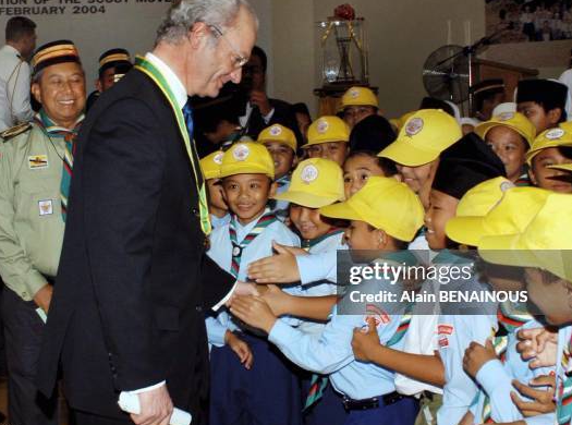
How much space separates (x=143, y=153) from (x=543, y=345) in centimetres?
115

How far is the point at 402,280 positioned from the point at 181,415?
95 cm

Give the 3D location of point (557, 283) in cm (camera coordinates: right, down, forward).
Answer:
(63, 17, 184)

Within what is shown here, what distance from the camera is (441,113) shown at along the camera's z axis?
3.50m

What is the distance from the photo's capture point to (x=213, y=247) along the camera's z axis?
3374 millimetres

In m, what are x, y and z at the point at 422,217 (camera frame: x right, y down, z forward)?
(0.48, 0.02, 2.81)

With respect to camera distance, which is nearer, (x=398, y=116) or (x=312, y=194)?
(x=312, y=194)

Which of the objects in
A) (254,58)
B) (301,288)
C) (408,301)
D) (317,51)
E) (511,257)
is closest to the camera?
(511,257)

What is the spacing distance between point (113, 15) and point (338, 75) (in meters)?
2.98

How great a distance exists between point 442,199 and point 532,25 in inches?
224

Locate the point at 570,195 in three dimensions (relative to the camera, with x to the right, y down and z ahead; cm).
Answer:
(62, -4, 174)

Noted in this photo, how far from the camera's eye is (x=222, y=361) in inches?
128

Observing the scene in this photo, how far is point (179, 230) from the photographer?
203 centimetres

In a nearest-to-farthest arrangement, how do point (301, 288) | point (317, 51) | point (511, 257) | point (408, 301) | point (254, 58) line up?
point (511, 257) < point (408, 301) < point (301, 288) < point (254, 58) < point (317, 51)

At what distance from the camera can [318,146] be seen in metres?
4.42

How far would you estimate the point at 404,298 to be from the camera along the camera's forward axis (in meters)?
2.65

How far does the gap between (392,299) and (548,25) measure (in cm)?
592

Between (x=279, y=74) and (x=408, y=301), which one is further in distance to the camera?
(x=279, y=74)

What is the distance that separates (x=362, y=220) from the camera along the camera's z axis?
2.71 metres

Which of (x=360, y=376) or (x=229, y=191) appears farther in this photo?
(x=229, y=191)

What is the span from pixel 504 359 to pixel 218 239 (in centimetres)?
149

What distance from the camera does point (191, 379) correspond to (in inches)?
85.1

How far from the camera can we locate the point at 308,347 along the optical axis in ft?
8.44
